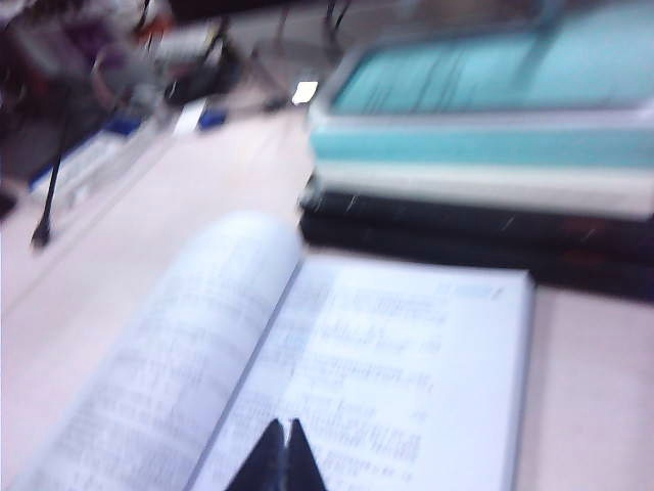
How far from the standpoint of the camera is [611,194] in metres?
0.295

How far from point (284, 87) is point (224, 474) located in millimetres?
529

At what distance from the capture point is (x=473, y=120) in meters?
0.327

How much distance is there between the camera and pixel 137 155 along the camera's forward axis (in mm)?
692

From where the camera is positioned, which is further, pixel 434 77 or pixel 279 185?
pixel 279 185

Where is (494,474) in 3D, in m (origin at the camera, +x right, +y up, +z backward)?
(0.087, -0.124, -0.252)

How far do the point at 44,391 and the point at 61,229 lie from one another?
0.866ft

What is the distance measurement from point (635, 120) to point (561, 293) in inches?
4.73

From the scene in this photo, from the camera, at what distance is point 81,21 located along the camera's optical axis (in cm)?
74.4

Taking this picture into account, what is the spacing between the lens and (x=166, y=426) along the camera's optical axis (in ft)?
0.936

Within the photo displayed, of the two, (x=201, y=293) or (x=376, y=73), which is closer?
(x=201, y=293)

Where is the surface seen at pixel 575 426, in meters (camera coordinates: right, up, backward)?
(0.139, -0.104, -0.268)

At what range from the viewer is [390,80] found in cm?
40.8

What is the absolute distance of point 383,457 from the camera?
27.6 cm

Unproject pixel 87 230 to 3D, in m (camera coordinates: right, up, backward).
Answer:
(-0.311, 0.017, -0.593)

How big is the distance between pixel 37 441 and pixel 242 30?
52.5cm

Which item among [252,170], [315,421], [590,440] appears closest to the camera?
[590,440]

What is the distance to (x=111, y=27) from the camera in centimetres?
72.0

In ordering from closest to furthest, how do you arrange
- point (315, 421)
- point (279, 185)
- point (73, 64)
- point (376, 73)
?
point (315, 421)
point (376, 73)
point (279, 185)
point (73, 64)

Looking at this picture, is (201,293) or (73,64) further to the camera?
(73,64)

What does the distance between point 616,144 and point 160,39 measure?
2.435ft

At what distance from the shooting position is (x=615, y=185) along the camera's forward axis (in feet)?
0.959

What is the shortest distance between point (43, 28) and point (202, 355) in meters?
0.770
